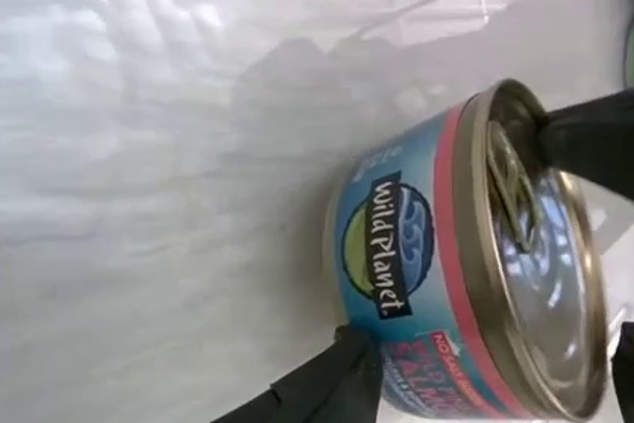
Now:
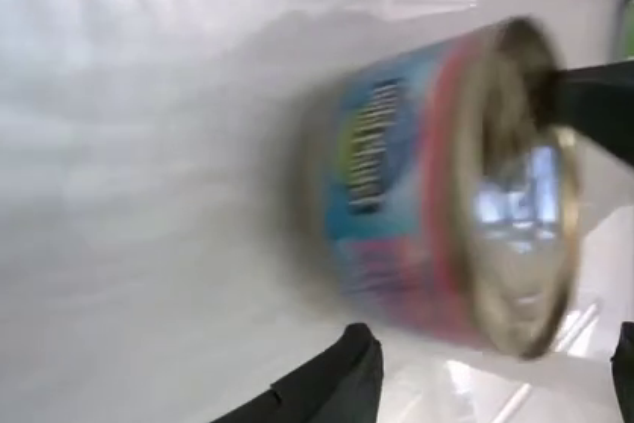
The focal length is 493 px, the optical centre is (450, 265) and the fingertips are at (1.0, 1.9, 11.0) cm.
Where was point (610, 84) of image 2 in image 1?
[596, 122]
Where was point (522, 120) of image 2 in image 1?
[519, 176]
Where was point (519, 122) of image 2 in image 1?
[518, 179]
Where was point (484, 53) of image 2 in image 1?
[478, 127]
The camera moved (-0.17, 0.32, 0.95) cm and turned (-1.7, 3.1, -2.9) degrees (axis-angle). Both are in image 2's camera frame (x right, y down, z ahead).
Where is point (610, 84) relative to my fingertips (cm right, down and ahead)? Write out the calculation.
Match in image 1: (596, 122)
Lens distortion: too large to triangulate
Depth by eye ≈ 14.4 cm
Right of the camera = (x - centre x) × depth / focal length = (610 - 450) × 14.4 / 493 = 4.7 cm
Down from the camera = (y - centre y) × depth / focal length = (84 - 265) × 14.4 / 493 = -5.3 cm
From the fingertips = (right, down, depth) - fingertips = (4.7, -5.3, 14.4) - (1.0, 1.9, 11.0) = (3.7, -7.2, 3.4) cm
Between the fingers? no
